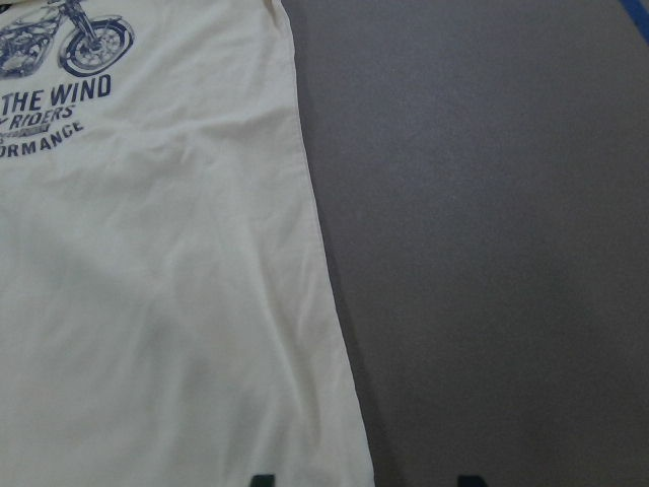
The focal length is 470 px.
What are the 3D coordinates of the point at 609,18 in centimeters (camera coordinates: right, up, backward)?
(15.9, 12.5, -26.1)

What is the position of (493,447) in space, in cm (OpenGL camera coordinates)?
(6.4, -7.8, -17.8)

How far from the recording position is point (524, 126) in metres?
0.238

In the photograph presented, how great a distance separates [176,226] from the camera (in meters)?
0.236

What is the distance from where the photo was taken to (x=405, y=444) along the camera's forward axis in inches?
7.18

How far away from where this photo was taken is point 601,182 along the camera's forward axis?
8.63 inches

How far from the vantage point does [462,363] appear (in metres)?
0.193

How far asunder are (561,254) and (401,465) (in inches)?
4.46

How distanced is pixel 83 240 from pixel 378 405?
165 millimetres

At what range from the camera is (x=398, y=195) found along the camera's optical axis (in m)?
0.231

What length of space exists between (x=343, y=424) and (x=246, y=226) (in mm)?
103

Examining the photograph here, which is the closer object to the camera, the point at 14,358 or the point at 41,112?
the point at 14,358

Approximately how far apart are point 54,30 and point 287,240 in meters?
0.239

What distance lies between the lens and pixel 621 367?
18.4 cm

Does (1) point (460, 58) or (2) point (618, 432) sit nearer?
(2) point (618, 432)

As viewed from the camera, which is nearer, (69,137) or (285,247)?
(285,247)

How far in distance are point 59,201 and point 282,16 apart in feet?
0.568

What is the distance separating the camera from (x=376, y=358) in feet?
0.650

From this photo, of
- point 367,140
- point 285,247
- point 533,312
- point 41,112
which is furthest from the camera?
point 41,112

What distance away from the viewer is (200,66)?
287 mm

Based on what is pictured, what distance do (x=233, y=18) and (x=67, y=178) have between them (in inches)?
5.70

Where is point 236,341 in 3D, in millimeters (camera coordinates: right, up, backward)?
(-39, -44, -207)

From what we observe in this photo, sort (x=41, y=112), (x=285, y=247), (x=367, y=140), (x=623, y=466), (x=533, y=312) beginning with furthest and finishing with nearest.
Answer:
(x=41, y=112), (x=367, y=140), (x=285, y=247), (x=533, y=312), (x=623, y=466)
